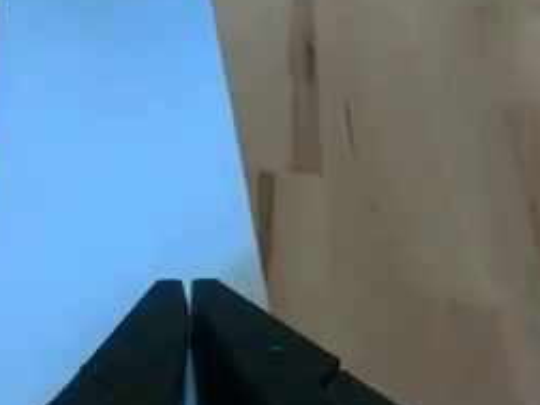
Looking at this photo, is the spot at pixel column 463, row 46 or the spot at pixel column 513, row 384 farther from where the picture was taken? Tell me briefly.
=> The spot at pixel column 463, row 46 is deeper.
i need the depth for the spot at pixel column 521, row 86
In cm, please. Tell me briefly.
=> Close to 27.1 cm.
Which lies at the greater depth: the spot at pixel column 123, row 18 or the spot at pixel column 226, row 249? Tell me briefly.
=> That's the spot at pixel column 123, row 18.
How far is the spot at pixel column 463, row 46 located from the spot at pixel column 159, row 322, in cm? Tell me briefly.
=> I'd say 22.8 cm.
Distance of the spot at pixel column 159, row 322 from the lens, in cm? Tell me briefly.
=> Maybe 8.6 cm.
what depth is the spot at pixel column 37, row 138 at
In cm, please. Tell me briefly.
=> Approximately 12.5 cm.
